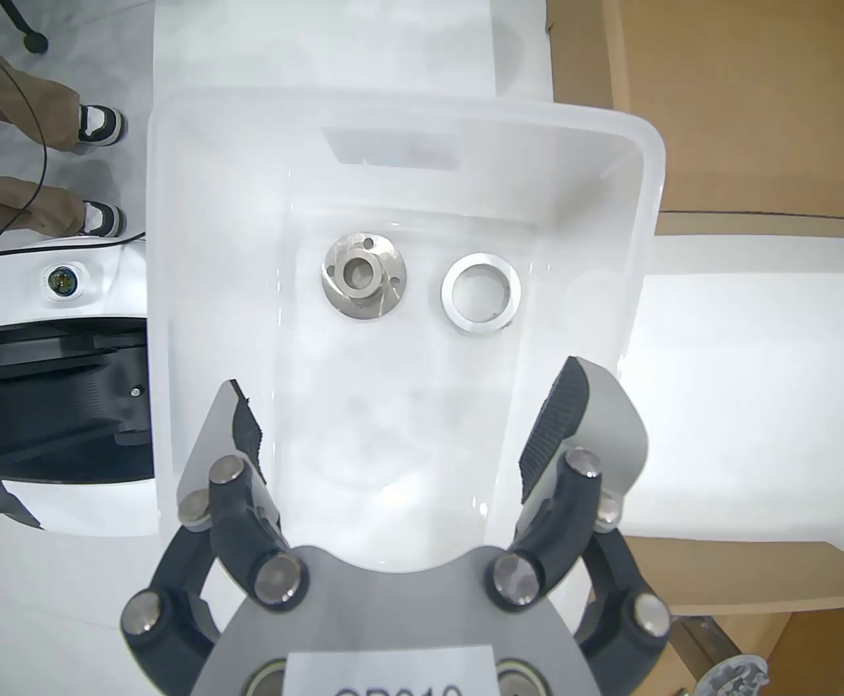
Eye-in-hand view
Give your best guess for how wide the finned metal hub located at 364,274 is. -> 0.058 m
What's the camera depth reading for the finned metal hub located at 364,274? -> 0.210 m
